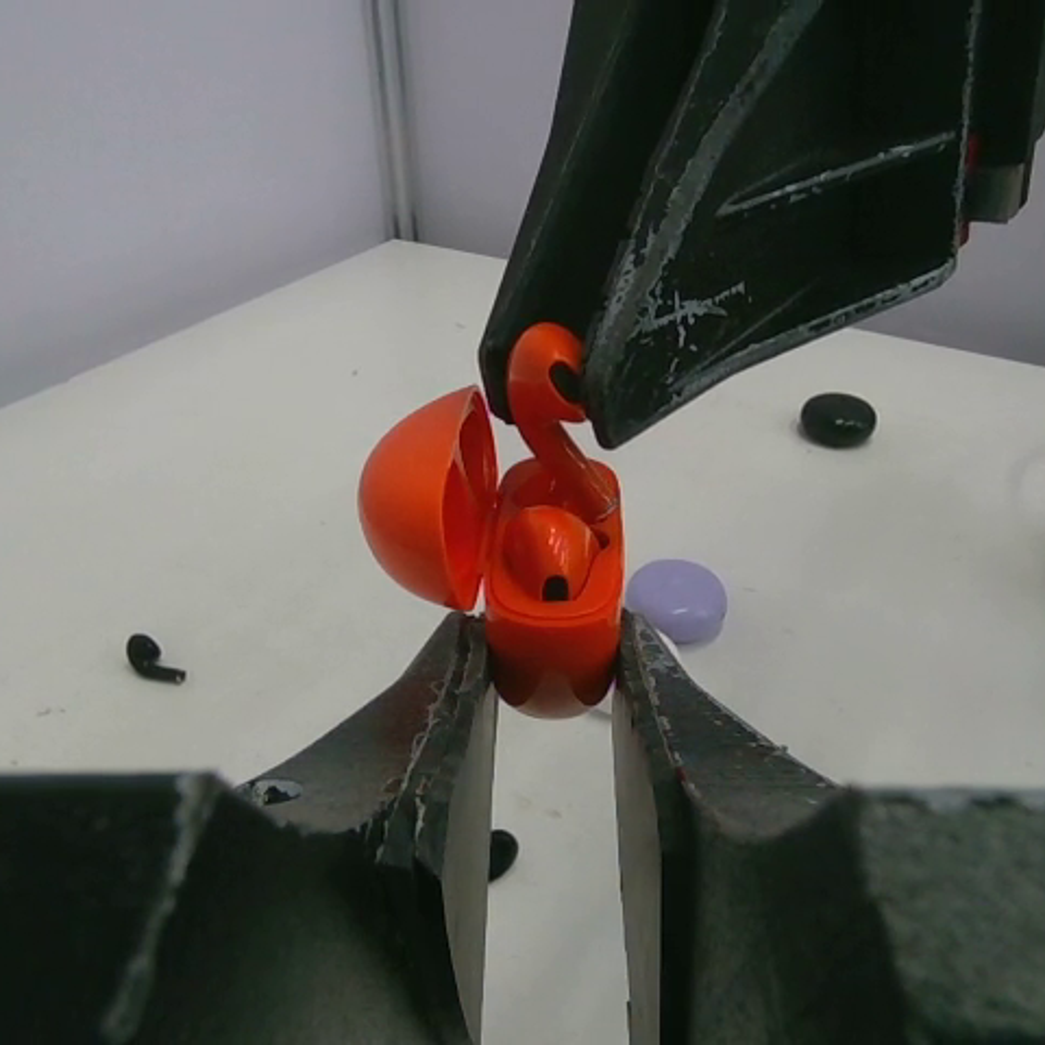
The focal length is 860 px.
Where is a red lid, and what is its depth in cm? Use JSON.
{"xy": [427, 495], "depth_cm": 12.0}
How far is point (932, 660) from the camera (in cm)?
40.4
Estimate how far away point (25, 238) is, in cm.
60.3
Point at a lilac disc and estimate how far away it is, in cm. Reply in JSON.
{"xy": [682, 599], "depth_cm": 40.7}
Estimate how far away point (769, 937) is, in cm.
4.3
